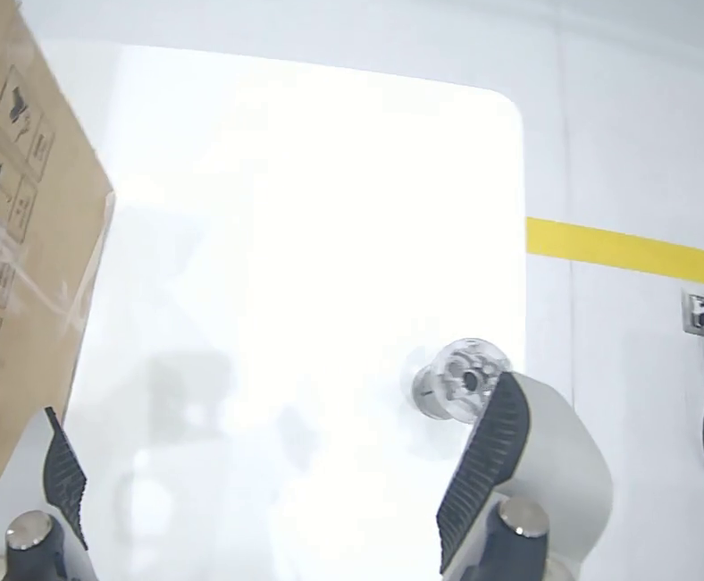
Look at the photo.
Please tell me the depth of pixel (676, 59) as seen from the camera.
~61.8 in
In the actual world, pixel (415, 313) is how far from pixel (676, 59)?
~68.7 in
Please tell me the depth of pixel (73, 30) as seen from the camera.
~43.4 in
